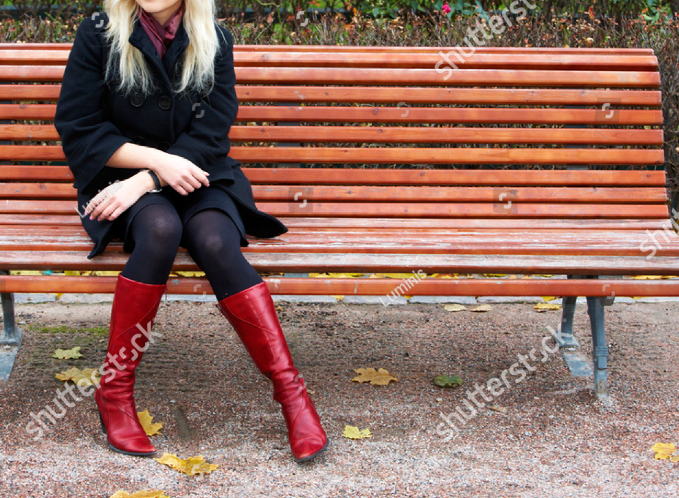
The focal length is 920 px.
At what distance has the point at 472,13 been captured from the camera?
5.59 m

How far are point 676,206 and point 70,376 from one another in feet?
9.92

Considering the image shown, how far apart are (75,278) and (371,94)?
1.35m

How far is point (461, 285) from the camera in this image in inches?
123

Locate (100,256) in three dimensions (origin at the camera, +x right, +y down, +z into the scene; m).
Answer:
(-0.80, 0.02, 3.03)

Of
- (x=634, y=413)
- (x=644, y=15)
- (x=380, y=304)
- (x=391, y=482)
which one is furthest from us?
(x=644, y=15)

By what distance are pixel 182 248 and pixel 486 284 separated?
1.03 m

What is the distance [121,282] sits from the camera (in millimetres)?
2870

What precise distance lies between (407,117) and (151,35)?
3.45 ft

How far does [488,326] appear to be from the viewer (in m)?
4.09

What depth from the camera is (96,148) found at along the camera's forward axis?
10.1 feet

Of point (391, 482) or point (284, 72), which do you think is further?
point (284, 72)

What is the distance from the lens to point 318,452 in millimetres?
2905

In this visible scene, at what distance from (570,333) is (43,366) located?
211 cm

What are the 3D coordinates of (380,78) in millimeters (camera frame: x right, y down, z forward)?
(162, -667, 3586)

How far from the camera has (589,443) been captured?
3096mm

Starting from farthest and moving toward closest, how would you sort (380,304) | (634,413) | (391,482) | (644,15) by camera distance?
(644,15) → (380,304) → (634,413) → (391,482)

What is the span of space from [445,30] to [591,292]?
7.56 ft

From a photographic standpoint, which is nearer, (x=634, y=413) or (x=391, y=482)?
(x=391, y=482)

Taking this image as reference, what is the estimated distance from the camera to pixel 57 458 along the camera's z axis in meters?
2.87

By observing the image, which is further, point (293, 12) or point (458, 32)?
point (293, 12)

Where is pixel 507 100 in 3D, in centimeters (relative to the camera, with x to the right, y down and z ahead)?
(65, -58, 359)

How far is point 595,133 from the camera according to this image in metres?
3.61
